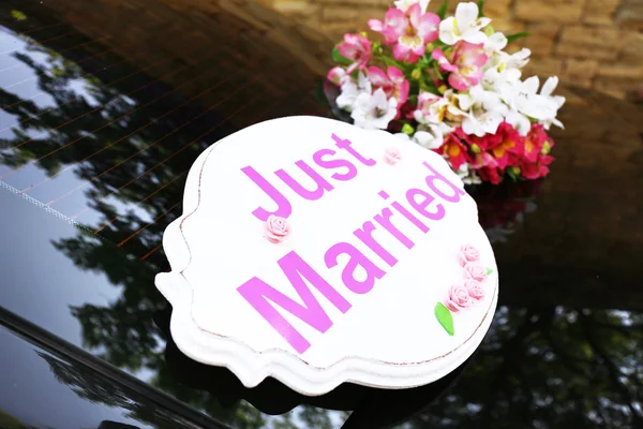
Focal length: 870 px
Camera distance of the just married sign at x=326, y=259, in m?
0.688 m
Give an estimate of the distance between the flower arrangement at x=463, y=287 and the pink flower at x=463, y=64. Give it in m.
0.277 m
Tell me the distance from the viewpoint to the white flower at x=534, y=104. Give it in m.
0.906 m
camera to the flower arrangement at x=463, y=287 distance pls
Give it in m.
0.708 m
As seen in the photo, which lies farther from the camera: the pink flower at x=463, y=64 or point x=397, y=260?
the pink flower at x=463, y=64
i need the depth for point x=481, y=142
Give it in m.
0.889 m
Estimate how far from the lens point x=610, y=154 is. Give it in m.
0.977 m
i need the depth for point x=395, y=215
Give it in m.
0.750 m
